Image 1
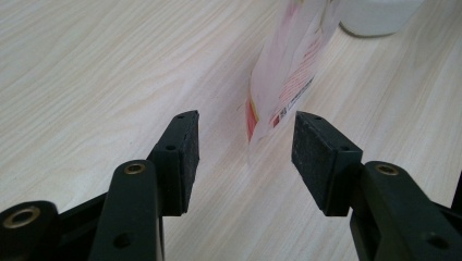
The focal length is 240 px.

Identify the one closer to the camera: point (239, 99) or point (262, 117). point (262, 117)
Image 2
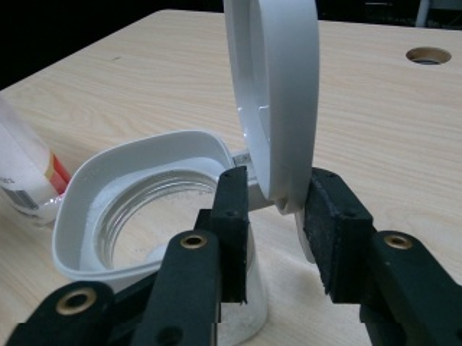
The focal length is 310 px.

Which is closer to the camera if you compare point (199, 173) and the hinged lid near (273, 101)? the hinged lid near (273, 101)
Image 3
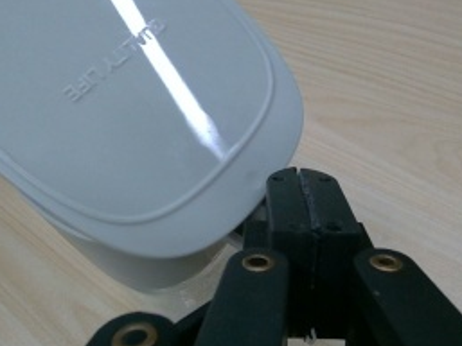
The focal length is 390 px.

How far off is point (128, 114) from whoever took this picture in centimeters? 10.9 cm
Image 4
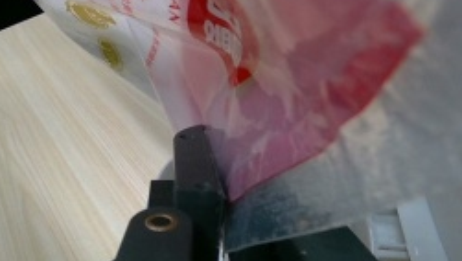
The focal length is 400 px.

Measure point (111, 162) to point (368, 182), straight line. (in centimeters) 26.1 cm
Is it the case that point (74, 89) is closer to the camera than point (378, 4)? no
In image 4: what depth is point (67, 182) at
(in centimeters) 28.8 cm
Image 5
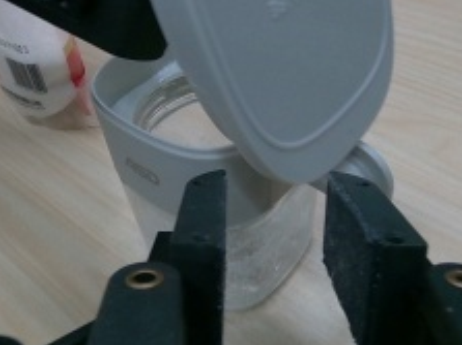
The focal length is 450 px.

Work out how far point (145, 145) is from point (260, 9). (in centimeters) 5.7 cm
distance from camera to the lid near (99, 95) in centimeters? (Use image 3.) 10.7 cm
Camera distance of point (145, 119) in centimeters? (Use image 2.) 37.0 cm
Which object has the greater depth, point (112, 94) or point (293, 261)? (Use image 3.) point (112, 94)
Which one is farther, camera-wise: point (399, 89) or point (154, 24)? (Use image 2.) point (154, 24)
